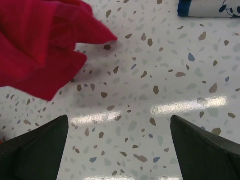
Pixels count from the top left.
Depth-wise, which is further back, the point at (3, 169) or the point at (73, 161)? point at (73, 161)
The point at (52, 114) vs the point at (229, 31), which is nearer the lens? point at (229, 31)
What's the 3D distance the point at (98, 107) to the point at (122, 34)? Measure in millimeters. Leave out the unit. 198
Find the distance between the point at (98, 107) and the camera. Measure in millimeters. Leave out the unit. 438
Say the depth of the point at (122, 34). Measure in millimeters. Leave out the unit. 465
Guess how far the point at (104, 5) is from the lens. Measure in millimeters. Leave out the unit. 510
